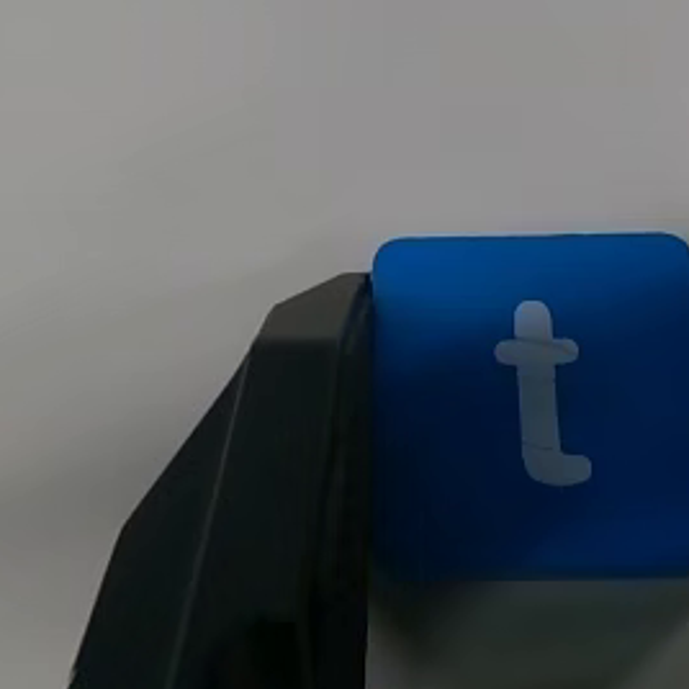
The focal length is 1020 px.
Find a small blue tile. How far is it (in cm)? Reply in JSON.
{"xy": [546, 435], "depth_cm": 8.8}
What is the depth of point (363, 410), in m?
0.084
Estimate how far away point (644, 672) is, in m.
0.098
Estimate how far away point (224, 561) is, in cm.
6.1
